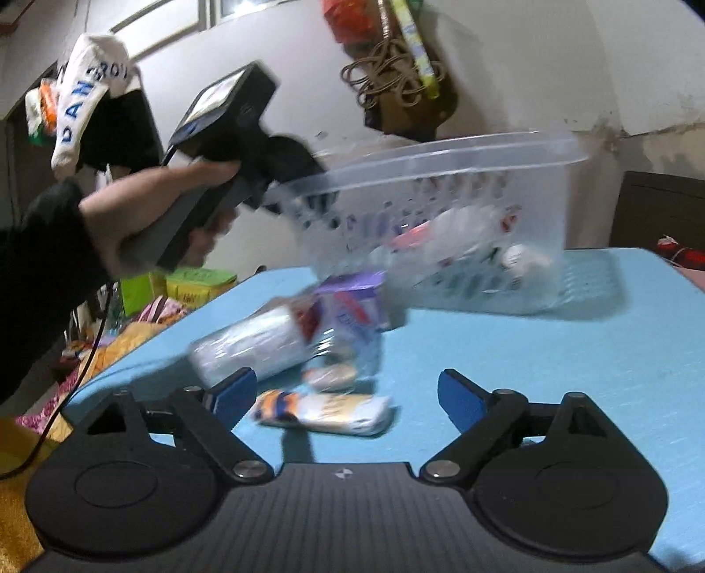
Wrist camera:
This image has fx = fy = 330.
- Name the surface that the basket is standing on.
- A light blue tabletop
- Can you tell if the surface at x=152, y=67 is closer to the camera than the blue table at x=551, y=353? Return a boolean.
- False
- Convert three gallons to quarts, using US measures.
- 12 quarts
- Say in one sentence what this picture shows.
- A gripper faces small packaged items and a translucent basket on a blue table while a person's hand holds a black device nearby.
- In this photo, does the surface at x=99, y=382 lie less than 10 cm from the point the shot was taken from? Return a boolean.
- False
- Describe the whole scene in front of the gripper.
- A light blue table holds a translucent perforated basket, with several small packaged items lying in front of it. On the left, a hand in a dark sleeve holds a black device with a cable. Bags and a coil of rope hang against the pale wall behind.
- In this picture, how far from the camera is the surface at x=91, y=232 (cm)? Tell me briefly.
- Maybe 15.9 cm.
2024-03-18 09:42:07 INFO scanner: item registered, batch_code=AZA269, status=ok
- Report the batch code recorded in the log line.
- AZA269
